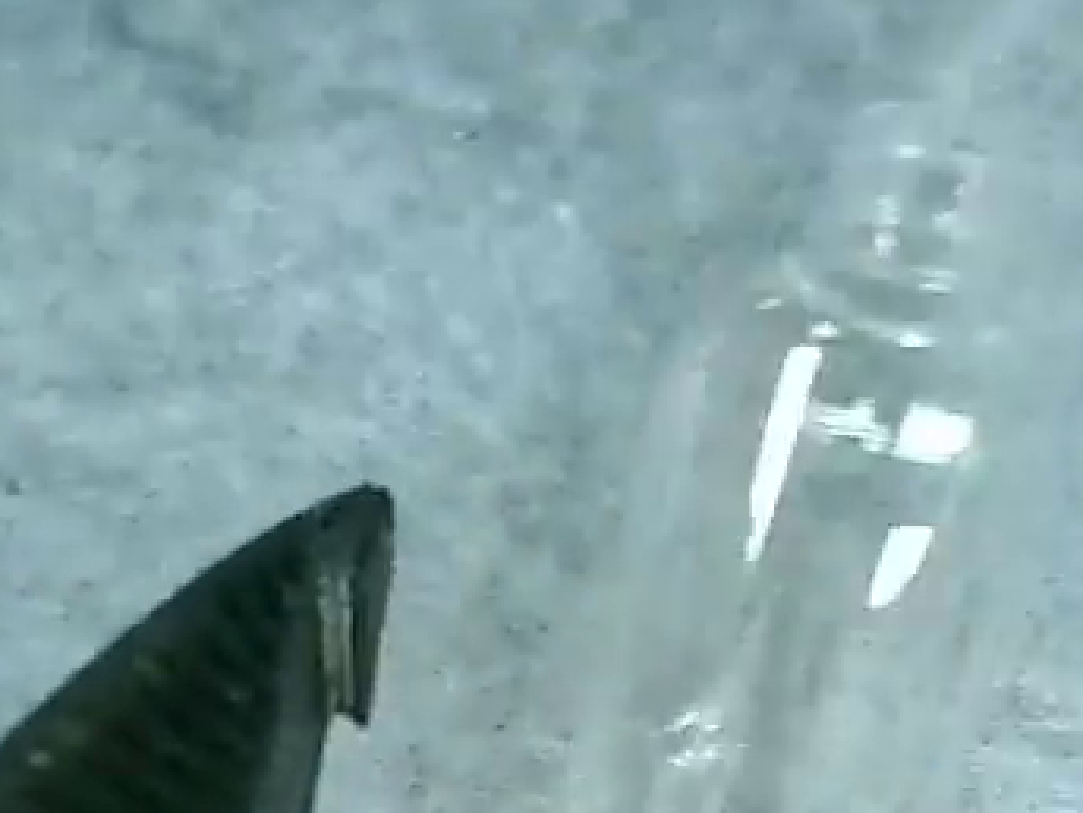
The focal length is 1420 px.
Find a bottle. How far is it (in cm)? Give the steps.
Pixel: (788, 650)
Opposite edges: (620, 530), (996, 657)
Apparent size = sqrt((996 - 620)^2 + (657 - 530)^2) = 397 px
Physical size ≈ 5.0 cm
Depth = focal length * physical size / apparent size = 1420 * 5.0 / 397 = 17.9 cm
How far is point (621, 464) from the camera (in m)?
0.167
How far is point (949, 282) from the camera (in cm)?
15.6
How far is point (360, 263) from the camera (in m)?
0.158
